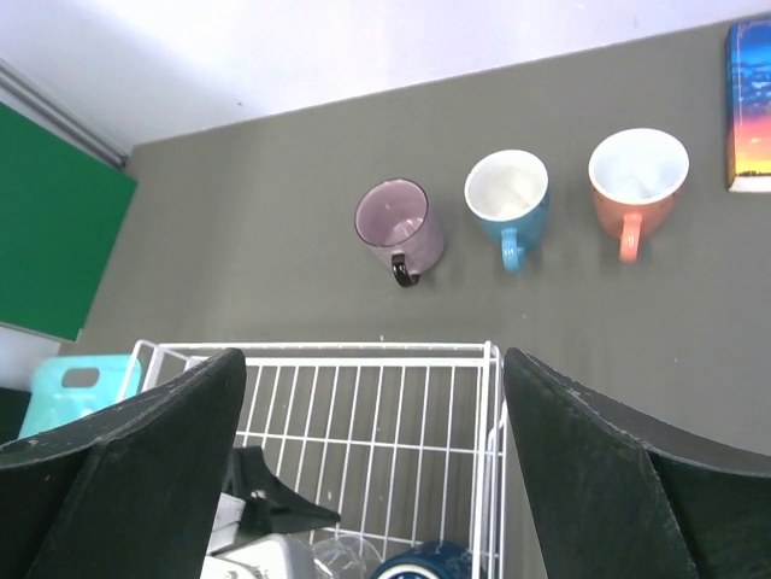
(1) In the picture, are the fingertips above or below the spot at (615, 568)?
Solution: above
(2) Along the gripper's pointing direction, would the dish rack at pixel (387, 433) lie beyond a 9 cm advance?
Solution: yes
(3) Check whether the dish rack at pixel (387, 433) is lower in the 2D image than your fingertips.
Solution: yes
